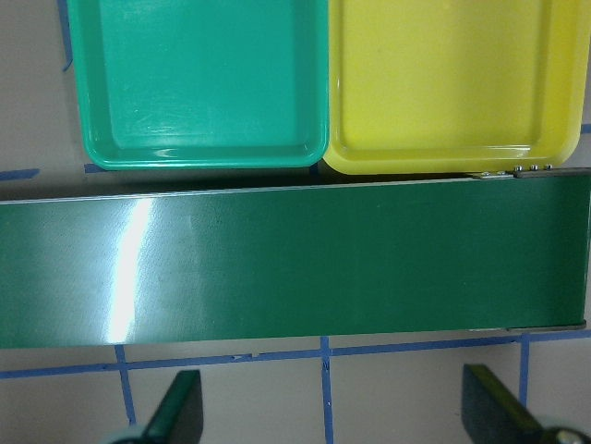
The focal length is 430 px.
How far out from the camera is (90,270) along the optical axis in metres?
0.421

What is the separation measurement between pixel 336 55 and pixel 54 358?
0.476 metres

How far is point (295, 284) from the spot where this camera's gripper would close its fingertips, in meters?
0.261

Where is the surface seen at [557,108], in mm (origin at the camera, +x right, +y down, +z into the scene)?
(267, -116, 439)

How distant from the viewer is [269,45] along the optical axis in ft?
1.431

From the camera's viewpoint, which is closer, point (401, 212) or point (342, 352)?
point (401, 212)

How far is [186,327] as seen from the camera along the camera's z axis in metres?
0.430

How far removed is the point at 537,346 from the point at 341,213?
306 mm

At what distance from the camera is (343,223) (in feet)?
1.343

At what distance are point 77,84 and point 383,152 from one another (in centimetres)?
31.9

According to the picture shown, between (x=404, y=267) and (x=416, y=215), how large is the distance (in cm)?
5.2

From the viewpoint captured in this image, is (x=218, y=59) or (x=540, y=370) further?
(x=540, y=370)

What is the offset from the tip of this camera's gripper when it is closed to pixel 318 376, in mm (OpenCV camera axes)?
(13, 129, 357)

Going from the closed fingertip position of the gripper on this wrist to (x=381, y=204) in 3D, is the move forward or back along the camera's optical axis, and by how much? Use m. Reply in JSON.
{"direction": "forward", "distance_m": 0.245}

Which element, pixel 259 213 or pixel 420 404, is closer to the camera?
pixel 259 213

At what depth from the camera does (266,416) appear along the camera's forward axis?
1.735ft

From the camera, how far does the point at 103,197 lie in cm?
41.0

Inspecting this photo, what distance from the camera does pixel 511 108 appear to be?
450mm

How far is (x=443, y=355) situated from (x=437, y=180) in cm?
22.9

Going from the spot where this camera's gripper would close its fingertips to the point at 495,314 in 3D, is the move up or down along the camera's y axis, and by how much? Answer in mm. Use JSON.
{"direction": "down", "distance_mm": 34}

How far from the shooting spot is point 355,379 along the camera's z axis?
20.37 inches

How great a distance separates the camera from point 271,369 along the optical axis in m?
0.515

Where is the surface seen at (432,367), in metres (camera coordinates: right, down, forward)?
(0.162, 0.174, 0.514)

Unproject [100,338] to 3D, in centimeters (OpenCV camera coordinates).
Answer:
(-19.9, 11.7, 43.3)

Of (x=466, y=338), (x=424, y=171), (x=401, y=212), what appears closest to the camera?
(x=401, y=212)

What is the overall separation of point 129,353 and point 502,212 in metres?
0.440

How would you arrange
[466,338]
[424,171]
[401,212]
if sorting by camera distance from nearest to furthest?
[401,212] → [424,171] → [466,338]
